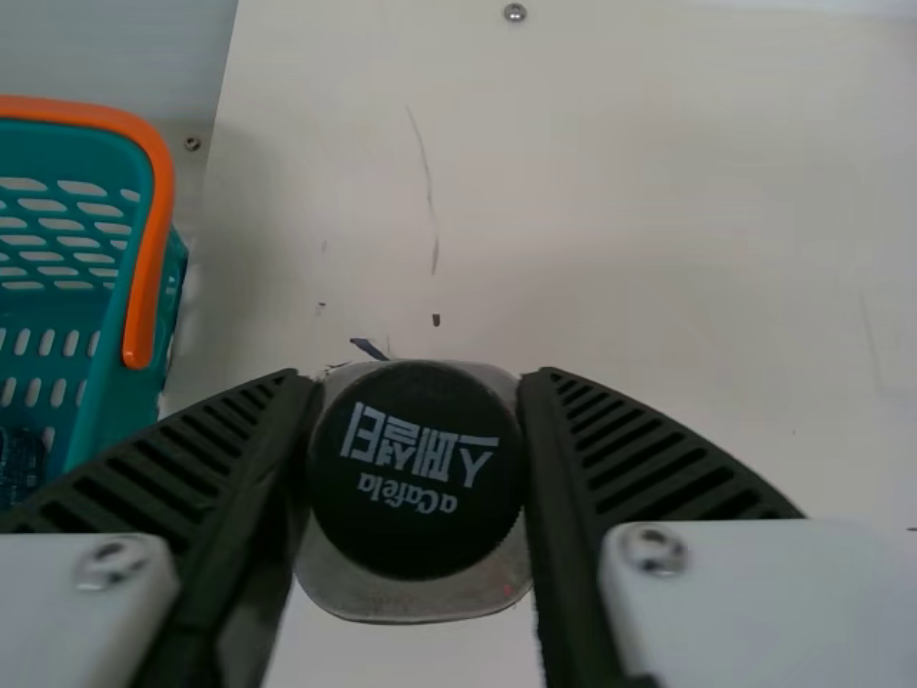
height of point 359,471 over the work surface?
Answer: 17 cm.
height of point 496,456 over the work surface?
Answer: 17 cm.
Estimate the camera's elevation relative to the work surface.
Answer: 27 cm.
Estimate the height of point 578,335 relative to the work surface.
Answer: 0 cm.
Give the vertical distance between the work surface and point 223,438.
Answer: 17 cm.
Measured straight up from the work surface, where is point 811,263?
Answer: 0 cm.
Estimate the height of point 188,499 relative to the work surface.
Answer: 18 cm.
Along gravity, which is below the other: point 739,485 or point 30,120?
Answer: Point 30,120.
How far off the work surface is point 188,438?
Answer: 17 cm.
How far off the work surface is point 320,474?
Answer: 17 cm.
